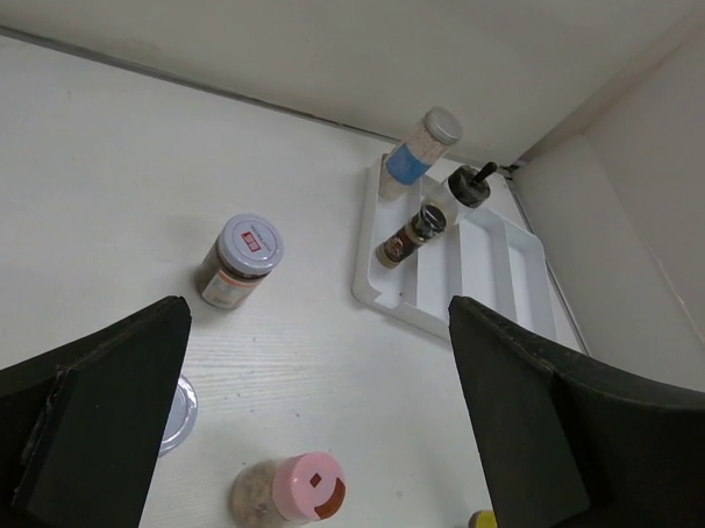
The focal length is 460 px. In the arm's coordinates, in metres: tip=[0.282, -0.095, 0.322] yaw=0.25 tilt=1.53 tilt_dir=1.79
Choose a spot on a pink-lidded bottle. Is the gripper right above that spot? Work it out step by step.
Pink-lidded bottle: pixel (300, 490)
Where the gripper would land: (139, 471)
Offset right in the image ≈ 0.098 m
Offset up in the image ≈ -0.020 m
Image right, in the arm's axes = (cos(yaw), sin(yaw)) = (cos(0.25), sin(0.25)) = (0.969, 0.247)
Image up, in the arm's axes = (-sin(yaw), cos(yaw)) = (-0.247, 0.969)
Move = offset right * image right + offset up * image up = 0.098 * (0.969, 0.247) + (-0.020) * (-0.247, 0.969) = (0.100, 0.005) m
New position = tip + move = (0.282, -0.095) + (0.100, 0.005) = (0.382, -0.090) m
Length of the move = sqrt(0.100^2 + 0.005^2) = 0.100 m
Lined up (within 0.02 m)? 0.100 >= 0.02, so no
